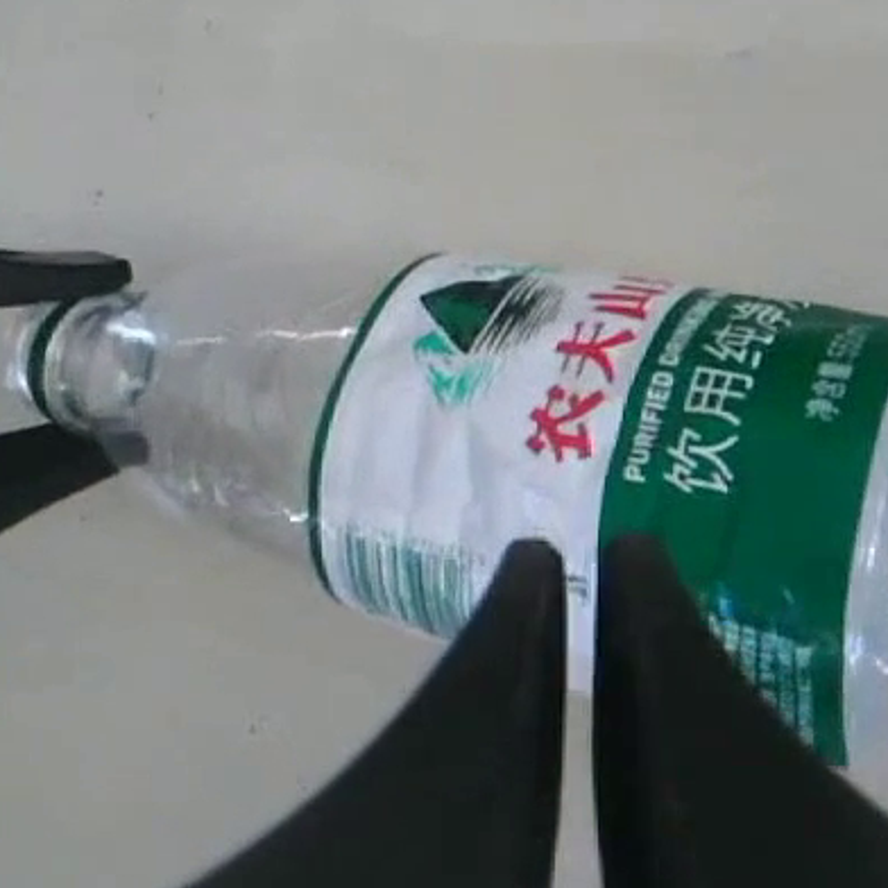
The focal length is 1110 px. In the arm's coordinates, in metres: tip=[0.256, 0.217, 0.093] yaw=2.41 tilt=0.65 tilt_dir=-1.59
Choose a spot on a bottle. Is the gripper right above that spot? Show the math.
Bottle: at (769, 438)
Spot straight below the gripper: (688, 586)
Offset right in the picture ~ 0.011 m
Offset up in the picture ~ 0.021 m
Picture right, in the arm's axes = (cos(yaw), sin(yaw)) = (cos(2.41), sin(2.41)) = (-0.744, 0.668)
Picture up, in the arm's axes = (-sin(yaw), cos(yaw)) = (-0.668, -0.744)
Move = offset right * picture right + offset up * picture up = 0.011 * (-0.744, 0.668) + 0.021 * (-0.668, -0.744) = (-0.022, -0.008) m
Target = tip + move = (0.256, 0.217) + (-0.022, -0.008) = (0.234, 0.209) m
Distance to move = sqrt((-0.022)**2 + (-0.008)**2) = 0.023 m
Lined up (within 0.02 m)? 0.023 >= 0.02, so no
